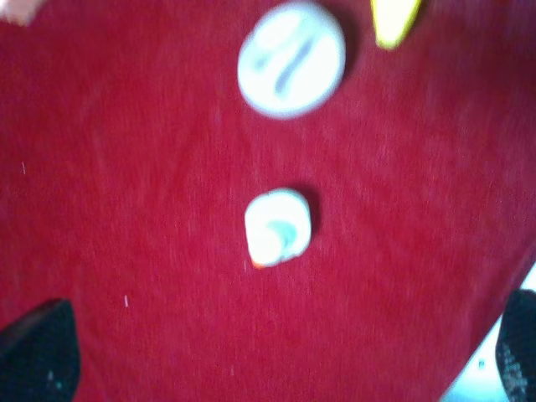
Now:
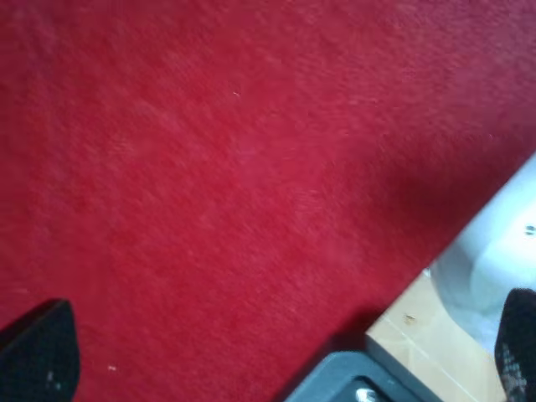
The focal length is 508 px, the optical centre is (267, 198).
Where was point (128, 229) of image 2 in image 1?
out of view
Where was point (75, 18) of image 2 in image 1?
[106, 342]
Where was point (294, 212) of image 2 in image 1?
out of view
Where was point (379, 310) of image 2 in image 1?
out of view
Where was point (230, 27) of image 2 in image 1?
[216, 335]
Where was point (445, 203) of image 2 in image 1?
out of view
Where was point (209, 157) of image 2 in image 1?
out of view
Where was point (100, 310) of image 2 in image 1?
out of view
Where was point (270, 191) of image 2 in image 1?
out of view
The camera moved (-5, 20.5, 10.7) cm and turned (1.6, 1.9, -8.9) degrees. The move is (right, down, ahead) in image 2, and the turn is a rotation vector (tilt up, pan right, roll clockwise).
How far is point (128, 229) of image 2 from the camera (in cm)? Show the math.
Match in image 1: out of view, so can't triangulate
Depth ~ 31.0 cm
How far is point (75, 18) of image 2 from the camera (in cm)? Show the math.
Match in image 1: (106, 342)
Lens distortion: small
With the camera's turn undone = (106, 342) rotated by (-1.6, -1.9, 8.9) degrees = (64, 331)
Shift in y = 331 - 18 = 313 px
Pixels from centre = 331 - 198 = 133 px
Depth = (focal length * move down - pixels from centre * move ahead) / shift = (508 * 20.5 - 133 * 10.7) / 313 = (10414 - 1423.1) / 313 = 8990.9 / 313 = 28.7 cm
